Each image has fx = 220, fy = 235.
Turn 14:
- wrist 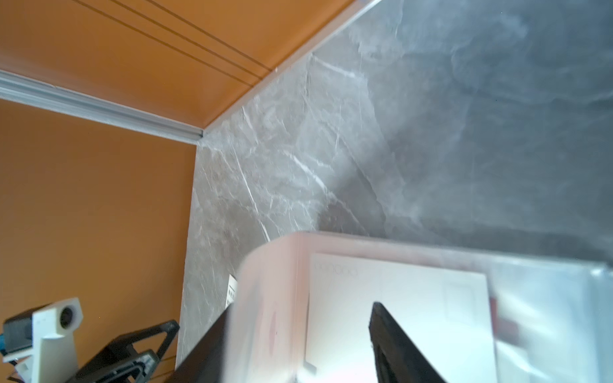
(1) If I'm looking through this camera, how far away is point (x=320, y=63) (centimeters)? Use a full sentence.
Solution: By my estimate, point (x=320, y=63) is 30.5 cm from the camera.
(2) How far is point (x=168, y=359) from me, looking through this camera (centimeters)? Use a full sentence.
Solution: The camera is separated from point (x=168, y=359) by 63.9 cm.
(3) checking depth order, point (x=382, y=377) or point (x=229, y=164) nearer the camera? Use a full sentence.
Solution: Between point (x=382, y=377) and point (x=229, y=164), the one closer to the camera is point (x=382, y=377).
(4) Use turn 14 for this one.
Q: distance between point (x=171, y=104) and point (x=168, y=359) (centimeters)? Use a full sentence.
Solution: The direct distance between point (x=171, y=104) and point (x=168, y=359) works out to 66.0 cm.
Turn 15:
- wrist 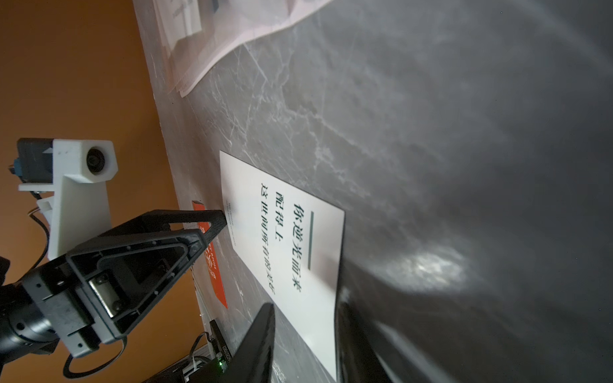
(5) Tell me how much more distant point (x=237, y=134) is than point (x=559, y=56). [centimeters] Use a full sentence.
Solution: The range offset of point (x=237, y=134) beyond point (x=559, y=56) is 11.6 cm.
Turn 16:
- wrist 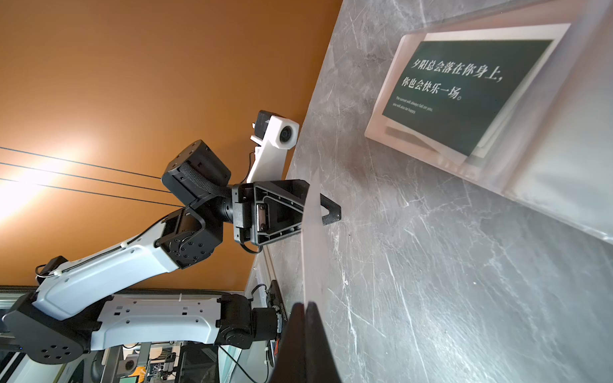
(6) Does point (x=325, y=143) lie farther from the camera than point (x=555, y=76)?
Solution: yes
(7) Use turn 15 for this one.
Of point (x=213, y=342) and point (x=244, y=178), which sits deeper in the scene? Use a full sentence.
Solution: Comparing point (x=244, y=178) and point (x=213, y=342), the more distant object is point (x=213, y=342).
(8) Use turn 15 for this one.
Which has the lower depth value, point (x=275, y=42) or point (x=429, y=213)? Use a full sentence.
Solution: The nearer to the camera, of point (x=275, y=42) and point (x=429, y=213), is point (x=429, y=213).
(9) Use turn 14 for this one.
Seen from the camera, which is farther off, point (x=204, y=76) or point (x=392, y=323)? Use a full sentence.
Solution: Looking at point (x=204, y=76) and point (x=392, y=323), the one further back is point (x=204, y=76).
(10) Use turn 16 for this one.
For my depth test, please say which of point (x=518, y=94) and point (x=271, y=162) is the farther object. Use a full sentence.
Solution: Of the two, point (x=518, y=94) and point (x=271, y=162), the farther is point (x=271, y=162).
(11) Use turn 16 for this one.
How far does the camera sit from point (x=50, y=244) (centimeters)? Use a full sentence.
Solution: Measured from the camera, point (x=50, y=244) is 58.6 cm away.
